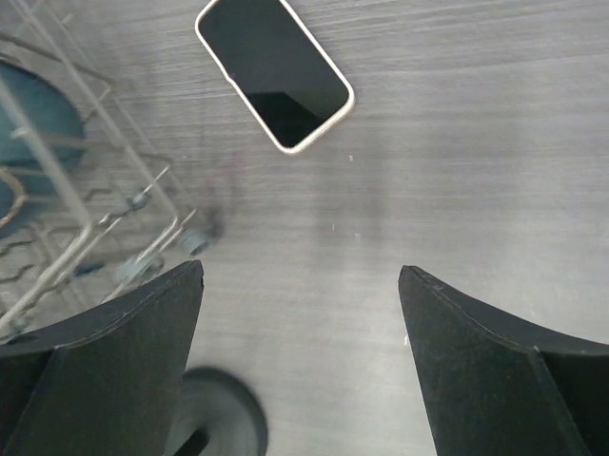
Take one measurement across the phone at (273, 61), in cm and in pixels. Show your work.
True span ≈ 7.6 cm
Opposite edges: (237, 90), (310, 34)
Apparent span = √((310 − 237)² + (90 − 34)²) = 92 px
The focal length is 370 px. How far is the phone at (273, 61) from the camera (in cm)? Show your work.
Distance = focal length × true span ÷ apparent span = 370 × 7.6 ÷ 92 = 30.6 cm
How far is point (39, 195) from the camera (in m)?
0.290
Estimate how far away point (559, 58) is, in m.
0.260
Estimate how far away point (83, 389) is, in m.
0.071
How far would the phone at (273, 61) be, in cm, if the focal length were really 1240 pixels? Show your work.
Distance = focal length × true span ÷ apparent span = 1240 × 7.6 ÷ 92 = 102.4 cm
